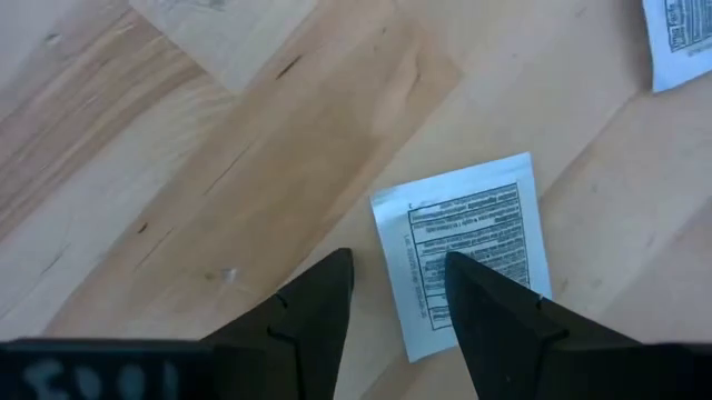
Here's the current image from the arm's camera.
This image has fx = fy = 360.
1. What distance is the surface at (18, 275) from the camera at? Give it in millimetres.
97 millimetres or so.
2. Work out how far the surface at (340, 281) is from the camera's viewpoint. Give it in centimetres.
About 9.5 centimetres from the camera.
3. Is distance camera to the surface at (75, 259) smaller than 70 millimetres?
No
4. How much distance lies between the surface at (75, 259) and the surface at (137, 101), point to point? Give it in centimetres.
4.7 centimetres
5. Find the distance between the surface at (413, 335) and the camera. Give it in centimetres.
11.4 centimetres, roughly.
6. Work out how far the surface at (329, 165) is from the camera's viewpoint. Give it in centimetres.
Its depth is about 10.2 centimetres.
